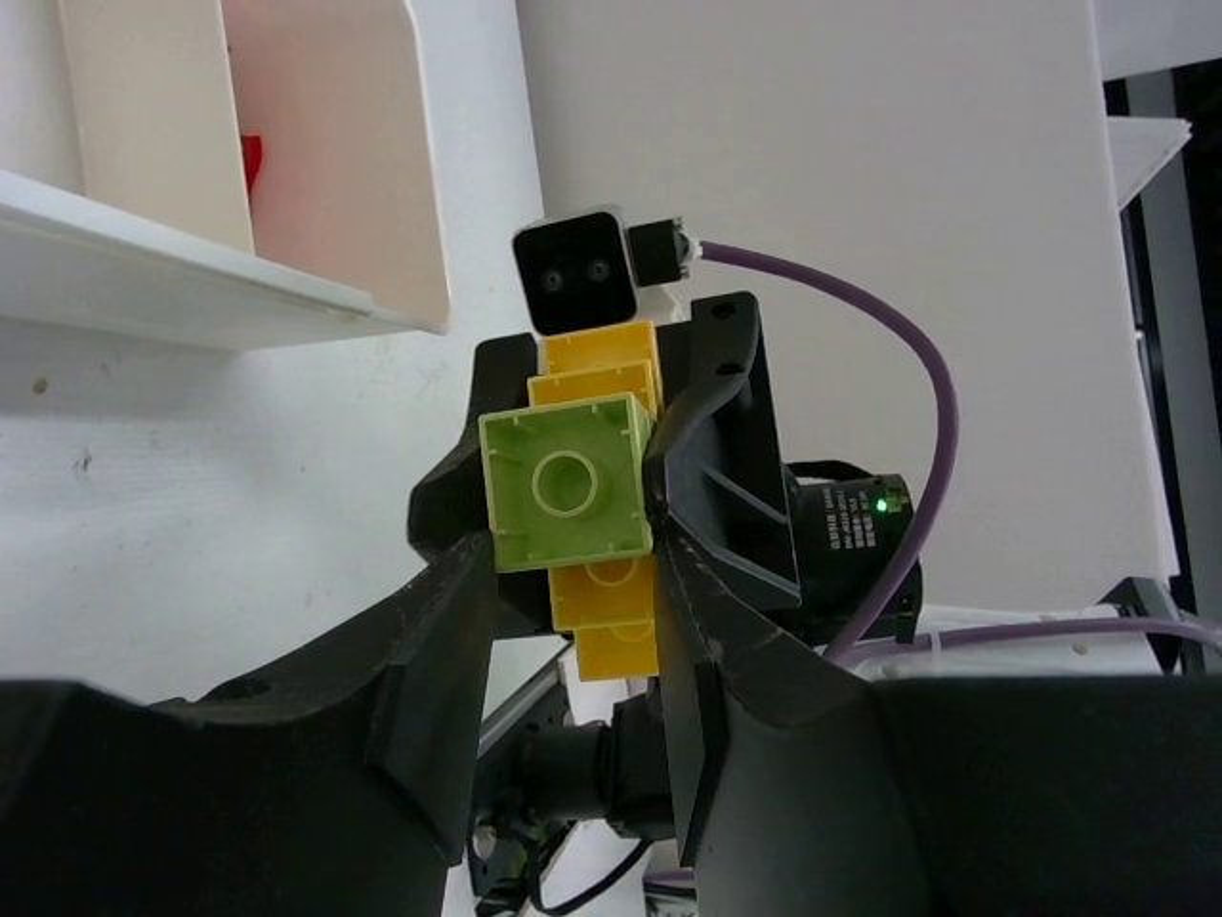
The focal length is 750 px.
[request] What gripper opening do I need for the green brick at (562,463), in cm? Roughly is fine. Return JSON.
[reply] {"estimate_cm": 3}
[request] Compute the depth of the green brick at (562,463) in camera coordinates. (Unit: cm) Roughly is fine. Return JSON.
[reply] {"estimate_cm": 15}
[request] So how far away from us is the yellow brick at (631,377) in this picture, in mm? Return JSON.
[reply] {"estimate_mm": 186}
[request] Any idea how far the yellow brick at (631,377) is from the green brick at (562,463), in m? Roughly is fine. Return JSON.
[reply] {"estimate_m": 0.04}
